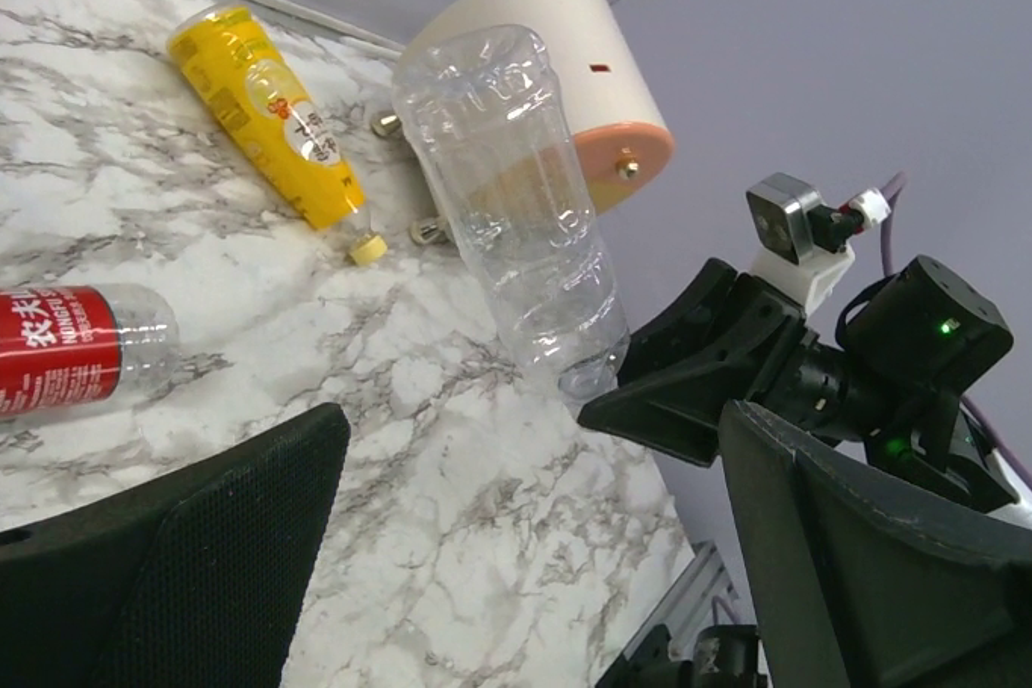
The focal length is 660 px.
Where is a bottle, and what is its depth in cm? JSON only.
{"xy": [474, 89], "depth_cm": 24.7}
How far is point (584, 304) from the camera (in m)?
0.31
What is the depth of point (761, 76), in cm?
82.9
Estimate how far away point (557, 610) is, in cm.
62.7
